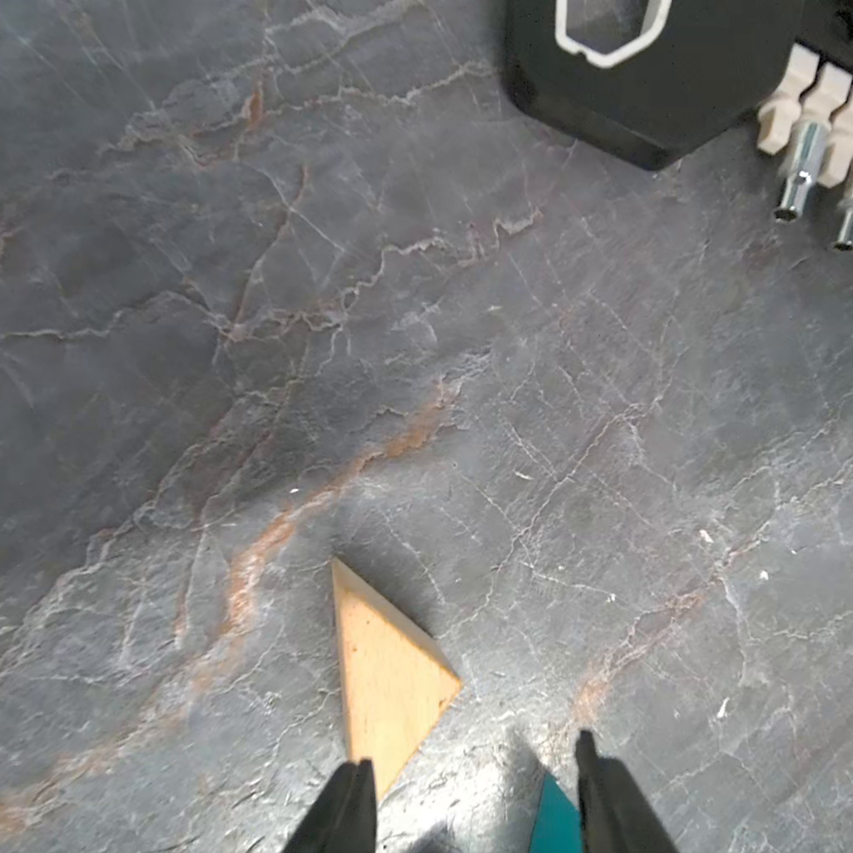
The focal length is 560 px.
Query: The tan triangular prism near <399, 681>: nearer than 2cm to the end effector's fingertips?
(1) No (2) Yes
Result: 1
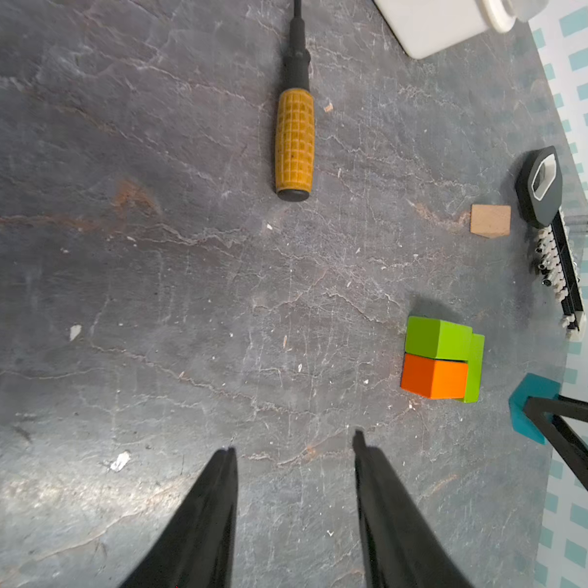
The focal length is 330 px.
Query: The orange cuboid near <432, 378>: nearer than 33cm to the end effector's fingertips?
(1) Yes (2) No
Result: 1
